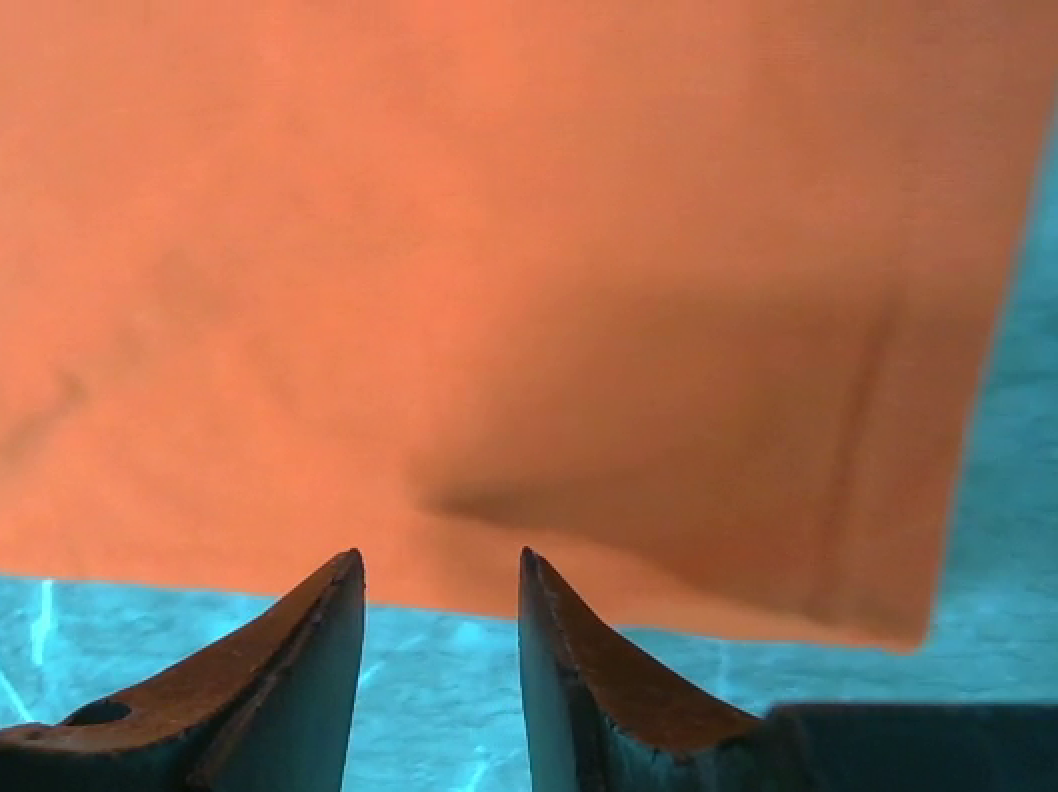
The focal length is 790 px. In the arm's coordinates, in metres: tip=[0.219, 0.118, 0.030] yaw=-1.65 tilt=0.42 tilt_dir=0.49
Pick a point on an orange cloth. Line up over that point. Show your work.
Orange cloth: pixel (203, 291)
Going straight down, the gripper lands at: (464, 516)
Gap right in the image ≈ -0.053 m
Gap up in the image ≈ 0.045 m
Image right, in the arm's axes = (cos(yaw), sin(yaw)) = (cos(-1.65), sin(-1.65)) = (-0.079, -0.997)
Image up, in the arm's axes = (-sin(yaw), cos(yaw)) = (0.997, -0.079)
Move = gap right × image right + gap up × image up = -0.053 × (-0.079, -0.997) + 0.045 × (0.997, -0.079) = (0.049, 0.049) m
Goal = tip + move = (0.219, 0.118) + (0.049, 0.049) = (0.268, 0.167) m
Length of the move = √(0.049² + 0.049²) = 0.069 m
Lined up already (within 0.02 m)? 0.069 ≥ 0.02, so no
